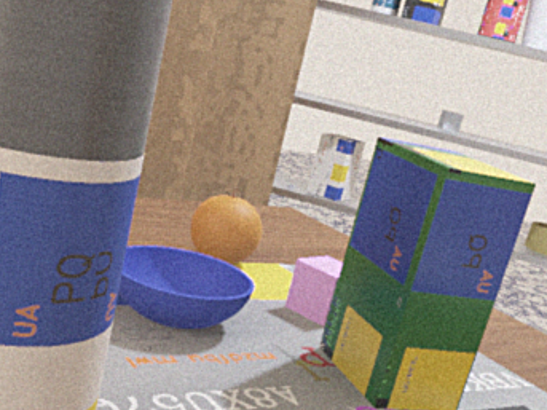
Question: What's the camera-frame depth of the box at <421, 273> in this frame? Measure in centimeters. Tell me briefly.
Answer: The scene depth at the box at <421, 273> is 49.0 cm.

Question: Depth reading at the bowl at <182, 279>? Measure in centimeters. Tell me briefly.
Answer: The scene depth at the bowl at <182, 279> is 61.9 cm.

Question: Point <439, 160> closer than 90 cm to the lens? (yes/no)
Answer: yes

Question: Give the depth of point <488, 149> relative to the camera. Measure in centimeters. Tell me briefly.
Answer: The distance from the camera to point <488, 149> is 156.7 cm.

